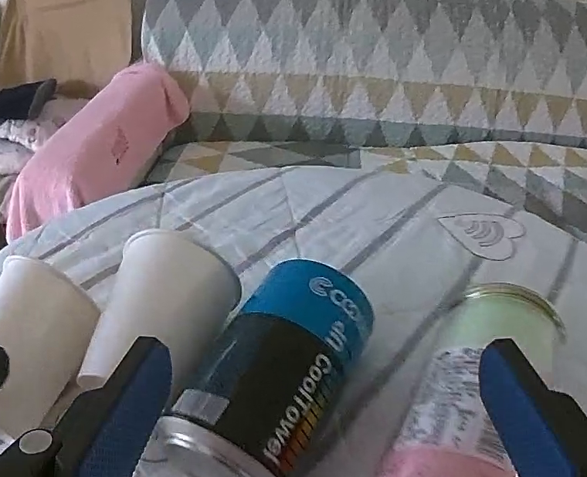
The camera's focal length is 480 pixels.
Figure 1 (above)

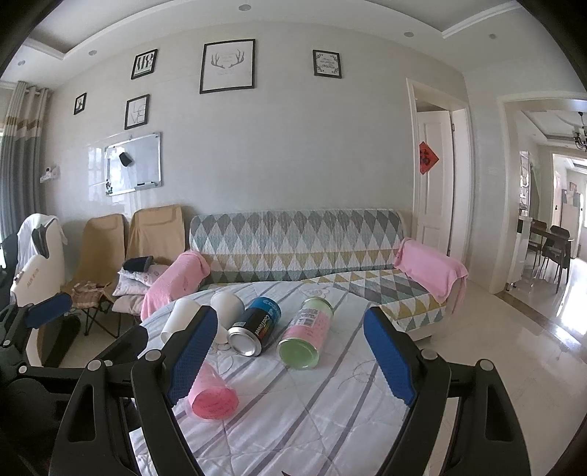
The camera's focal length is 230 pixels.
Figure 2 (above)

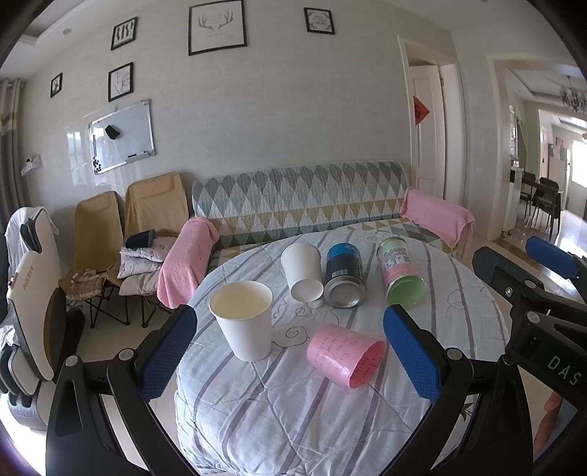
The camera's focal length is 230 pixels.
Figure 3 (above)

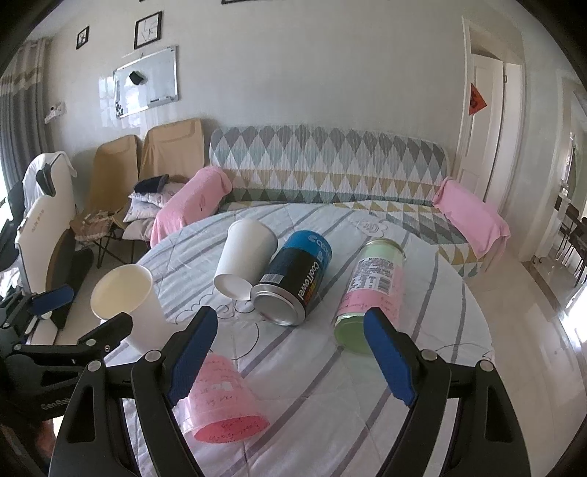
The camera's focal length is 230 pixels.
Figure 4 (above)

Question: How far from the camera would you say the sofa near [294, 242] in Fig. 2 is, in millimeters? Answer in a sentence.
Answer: From the lens, the sofa near [294, 242] in Fig. 2 is about 1480 millimetres away.

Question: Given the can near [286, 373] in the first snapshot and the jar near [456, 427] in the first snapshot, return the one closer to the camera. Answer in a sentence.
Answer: Between the can near [286, 373] in the first snapshot and the jar near [456, 427] in the first snapshot, the one more in the foreground is the jar.

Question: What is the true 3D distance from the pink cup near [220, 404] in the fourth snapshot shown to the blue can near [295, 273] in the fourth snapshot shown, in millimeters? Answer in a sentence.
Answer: A string stretched from the pink cup near [220, 404] in the fourth snapshot shown to the blue can near [295, 273] in the fourth snapshot shown would measure 143 millimetres.

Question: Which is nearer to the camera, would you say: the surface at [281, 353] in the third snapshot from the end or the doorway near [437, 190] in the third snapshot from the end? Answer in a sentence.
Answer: In the comparison between the surface at [281, 353] in the third snapshot from the end and the doorway near [437, 190] in the third snapshot from the end, the closer to the camera is the surface at [281, 353] in the third snapshot from the end.

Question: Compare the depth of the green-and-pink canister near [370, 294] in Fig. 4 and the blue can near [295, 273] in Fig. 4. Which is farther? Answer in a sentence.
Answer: Measured from the camera, the farther of the green-and-pink canister near [370, 294] in Fig. 4 and the blue can near [295, 273] in Fig. 4 is the blue can.

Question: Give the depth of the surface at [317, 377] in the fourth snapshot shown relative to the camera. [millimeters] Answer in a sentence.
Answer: The estimated depth of the surface at [317, 377] in the fourth snapshot shown from the camera is 190 millimetres.

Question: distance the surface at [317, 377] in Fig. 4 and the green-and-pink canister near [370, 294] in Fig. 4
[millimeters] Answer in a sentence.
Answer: A straight line from the surface at [317, 377] in Fig. 4 to the green-and-pink canister near [370, 294] in Fig. 4 would be 95 millimetres long.

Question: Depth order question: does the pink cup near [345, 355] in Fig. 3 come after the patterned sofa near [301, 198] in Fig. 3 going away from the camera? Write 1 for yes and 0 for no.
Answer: 0

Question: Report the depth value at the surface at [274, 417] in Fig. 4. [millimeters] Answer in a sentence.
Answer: The camera's distance to the surface at [274, 417] in Fig. 4 comes out to 157 millimetres.

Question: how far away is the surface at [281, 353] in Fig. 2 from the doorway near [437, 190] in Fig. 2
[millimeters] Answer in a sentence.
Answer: The actual distance between the doorway near [437, 190] in Fig. 2 and the surface at [281, 353] in Fig. 2 is close to 2767 millimetres.

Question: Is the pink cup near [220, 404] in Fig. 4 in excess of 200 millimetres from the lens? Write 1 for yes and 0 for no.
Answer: 0

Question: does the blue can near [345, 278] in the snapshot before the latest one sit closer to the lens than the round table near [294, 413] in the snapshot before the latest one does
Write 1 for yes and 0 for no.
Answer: 0

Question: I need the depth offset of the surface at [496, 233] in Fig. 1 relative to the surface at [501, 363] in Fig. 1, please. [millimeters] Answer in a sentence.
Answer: Depth-wise, the surface at [496, 233] in Fig. 1 exceeds the surface at [501, 363] in Fig. 1 by 238 millimetres.

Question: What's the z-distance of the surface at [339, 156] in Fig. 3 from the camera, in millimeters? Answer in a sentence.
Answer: Relative to the camera, the surface at [339, 156] in Fig. 3 sits at a depth of 1570 millimetres.

